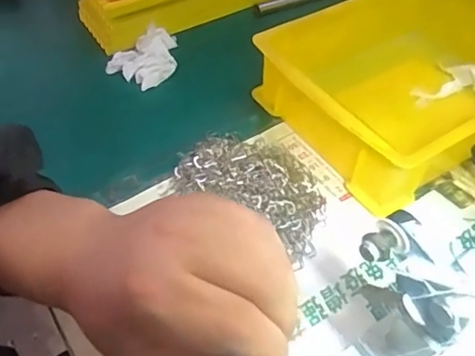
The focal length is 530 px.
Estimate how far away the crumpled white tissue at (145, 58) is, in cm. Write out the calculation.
Edge pixels: (107, 74), (166, 30)
Actual size ≈ 7.7 cm
Size in the image = sqrt((166 - 107)^2 + (74 - 30)^2) = 74 px
Distance from the camera = focal length * actual size / size in the image = 530 * 7.7 / 74 = 55.1 cm
